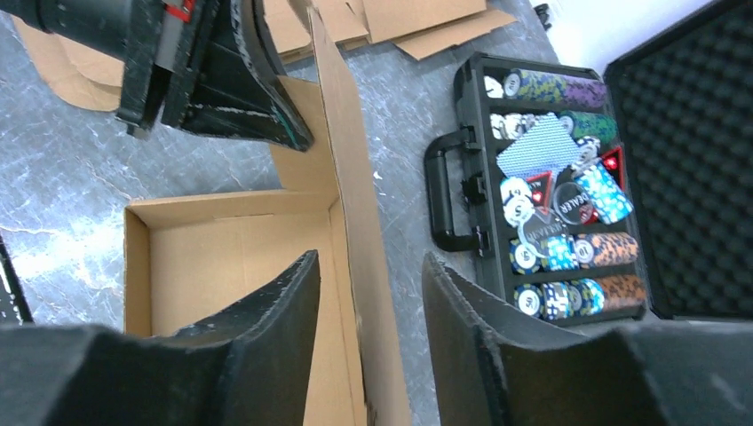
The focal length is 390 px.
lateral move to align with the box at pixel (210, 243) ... Left: 15.7 cm
